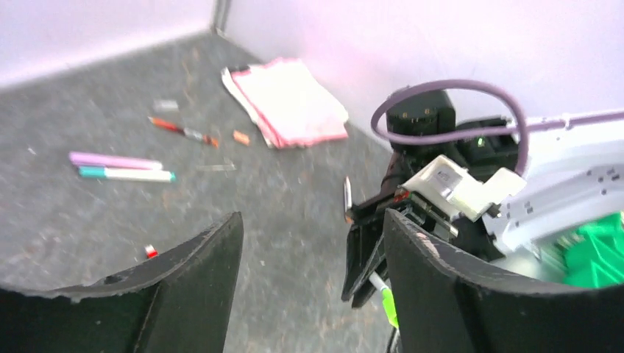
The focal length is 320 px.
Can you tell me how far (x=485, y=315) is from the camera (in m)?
0.059

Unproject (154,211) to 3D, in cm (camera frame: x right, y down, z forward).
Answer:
(-23.6, 4.9, 45.8)

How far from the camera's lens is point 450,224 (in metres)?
0.317

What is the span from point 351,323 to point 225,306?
0.404 meters

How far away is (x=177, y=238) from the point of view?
44.7 centimetres

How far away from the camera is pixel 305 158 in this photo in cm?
66.1

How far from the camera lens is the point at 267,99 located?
68.2cm

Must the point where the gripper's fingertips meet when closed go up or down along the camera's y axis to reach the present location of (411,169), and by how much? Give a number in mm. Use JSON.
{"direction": "up", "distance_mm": 27}

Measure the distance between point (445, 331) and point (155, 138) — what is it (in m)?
0.563

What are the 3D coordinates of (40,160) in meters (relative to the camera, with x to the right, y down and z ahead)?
(-0.382, -0.023, 0.436)

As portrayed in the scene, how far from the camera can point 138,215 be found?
444mm

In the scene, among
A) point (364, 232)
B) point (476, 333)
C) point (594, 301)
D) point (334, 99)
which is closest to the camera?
point (594, 301)

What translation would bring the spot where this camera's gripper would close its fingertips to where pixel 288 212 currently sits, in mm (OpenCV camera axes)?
(-47, 42, 407)

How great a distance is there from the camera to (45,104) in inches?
19.41

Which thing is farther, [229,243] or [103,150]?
[103,150]

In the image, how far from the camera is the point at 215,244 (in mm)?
104

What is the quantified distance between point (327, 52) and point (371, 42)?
0.118 m

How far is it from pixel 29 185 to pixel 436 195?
49.8 centimetres

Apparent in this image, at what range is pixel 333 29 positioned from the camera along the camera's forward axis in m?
0.755

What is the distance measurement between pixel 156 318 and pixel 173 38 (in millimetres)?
816

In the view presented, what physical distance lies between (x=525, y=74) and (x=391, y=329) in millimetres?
559

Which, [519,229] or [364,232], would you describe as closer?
[364,232]

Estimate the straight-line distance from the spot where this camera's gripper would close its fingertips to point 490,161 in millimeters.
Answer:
275

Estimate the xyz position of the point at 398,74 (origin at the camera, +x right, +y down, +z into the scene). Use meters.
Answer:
(0.191, -0.242, 0.746)

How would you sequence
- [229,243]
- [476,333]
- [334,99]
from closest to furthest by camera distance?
[476,333] < [229,243] < [334,99]

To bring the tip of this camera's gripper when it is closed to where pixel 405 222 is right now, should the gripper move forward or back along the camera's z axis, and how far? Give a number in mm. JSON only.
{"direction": "back", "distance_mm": 27}

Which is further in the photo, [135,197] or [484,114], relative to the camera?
[484,114]
